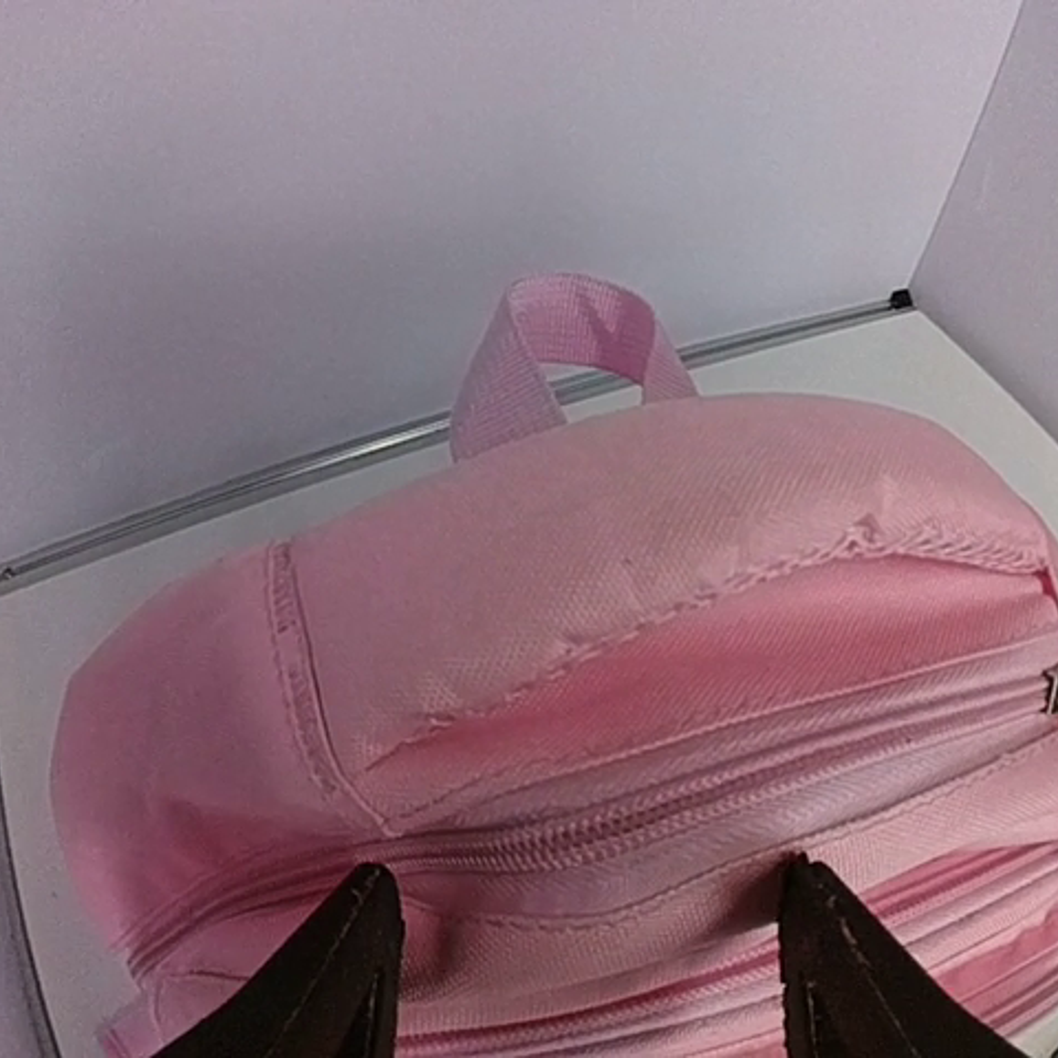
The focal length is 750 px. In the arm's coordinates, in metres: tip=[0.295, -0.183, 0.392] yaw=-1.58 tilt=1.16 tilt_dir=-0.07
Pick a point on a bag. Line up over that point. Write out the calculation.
Bag: at (675, 644)
Spot straight below the gripper: (597, 902)
Gap right in the image: about 0.008 m
Gap up in the image: about 0.033 m
Image right, in the arm's axes = (cos(yaw), sin(yaw)) = (cos(-1.58), sin(-1.58)) = (-0.009, -1.000)
Image up, in the arm's axes = (-sin(yaw), cos(yaw)) = (1.000, -0.009)
Move = gap right * image right + gap up * image up = 0.008 * (-0.009, -1.000) + 0.033 * (1.000, -0.009) = (0.033, -0.008) m
New position = tip + move = (0.295, -0.183) + (0.033, -0.008) = (0.328, -0.191) m
Length of the move = sqrt(0.033^2 + (-0.008)^2) = 0.034 m
Lined up to begin with (within 0.02 m)? 0.034 >= 0.02, so no
